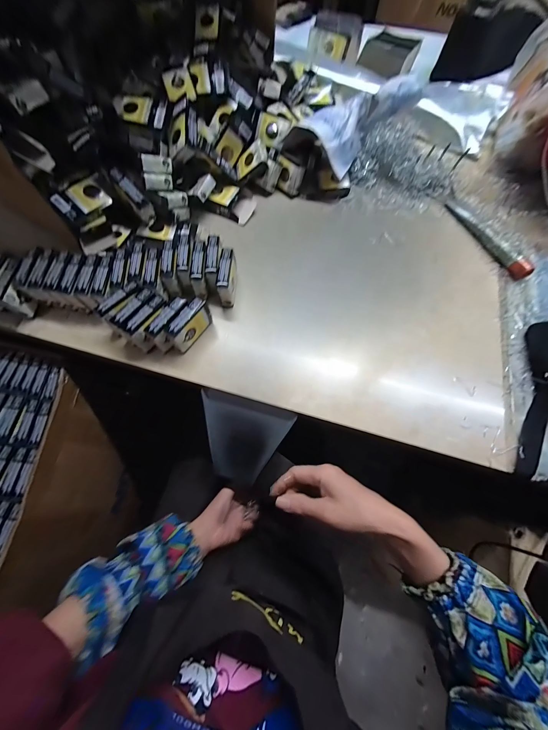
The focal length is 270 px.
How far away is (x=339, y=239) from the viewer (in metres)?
0.52

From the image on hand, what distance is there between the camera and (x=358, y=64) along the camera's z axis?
695 millimetres

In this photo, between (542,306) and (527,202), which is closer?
(542,306)

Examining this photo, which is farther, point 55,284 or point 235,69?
point 235,69

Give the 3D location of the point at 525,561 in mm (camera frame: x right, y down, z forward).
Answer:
(391, 306, 425)

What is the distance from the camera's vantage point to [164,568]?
1.246 feet

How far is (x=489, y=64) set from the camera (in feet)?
2.24

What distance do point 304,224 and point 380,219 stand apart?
151 millimetres

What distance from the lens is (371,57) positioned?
2.224 ft

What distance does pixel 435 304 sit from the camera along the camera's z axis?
1.548 feet

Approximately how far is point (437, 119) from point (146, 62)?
593mm

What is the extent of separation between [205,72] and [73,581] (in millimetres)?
810

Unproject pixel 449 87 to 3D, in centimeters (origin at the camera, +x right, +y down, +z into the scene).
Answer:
(39.6, -62.5, 61.5)

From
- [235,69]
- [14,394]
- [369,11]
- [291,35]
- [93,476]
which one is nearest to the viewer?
[14,394]

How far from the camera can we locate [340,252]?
516 millimetres

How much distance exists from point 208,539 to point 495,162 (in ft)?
3.10

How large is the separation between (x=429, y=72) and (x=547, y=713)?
1.19 metres

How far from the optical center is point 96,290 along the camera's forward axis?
401mm

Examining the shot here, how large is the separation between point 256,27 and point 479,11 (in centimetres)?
50.3

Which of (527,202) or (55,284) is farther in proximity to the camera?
(527,202)

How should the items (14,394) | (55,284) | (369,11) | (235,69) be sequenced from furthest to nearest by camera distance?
(369,11) → (235,69) → (14,394) → (55,284)

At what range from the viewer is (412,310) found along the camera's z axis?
0.47 m

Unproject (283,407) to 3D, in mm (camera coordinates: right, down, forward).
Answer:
(13, 62, 396)
